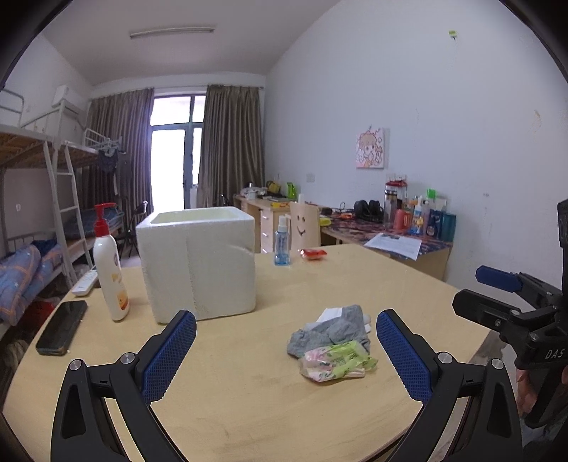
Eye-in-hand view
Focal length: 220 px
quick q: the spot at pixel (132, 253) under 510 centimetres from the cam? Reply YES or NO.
YES
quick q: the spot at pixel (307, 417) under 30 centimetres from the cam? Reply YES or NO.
YES
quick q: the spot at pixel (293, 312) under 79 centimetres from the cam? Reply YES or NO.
YES
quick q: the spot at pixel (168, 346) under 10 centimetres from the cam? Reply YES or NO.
YES
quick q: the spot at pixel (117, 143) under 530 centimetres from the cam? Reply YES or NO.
YES
